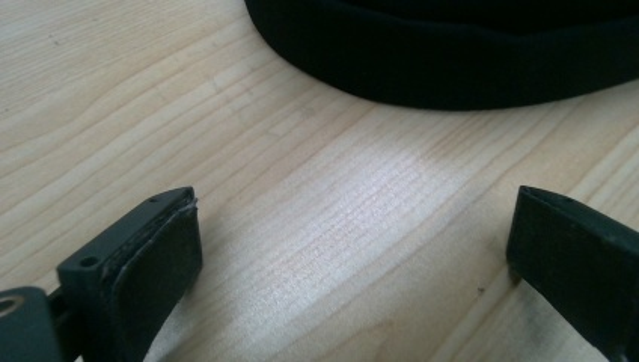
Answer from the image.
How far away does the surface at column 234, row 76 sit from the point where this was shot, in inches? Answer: 5.1
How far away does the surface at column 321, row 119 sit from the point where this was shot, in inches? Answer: 4.8
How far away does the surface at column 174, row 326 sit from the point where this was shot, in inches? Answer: 3.6
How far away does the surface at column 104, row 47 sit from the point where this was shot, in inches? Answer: 5.6
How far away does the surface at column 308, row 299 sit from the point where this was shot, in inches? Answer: 3.7
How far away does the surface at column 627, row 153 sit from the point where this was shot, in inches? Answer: 4.3
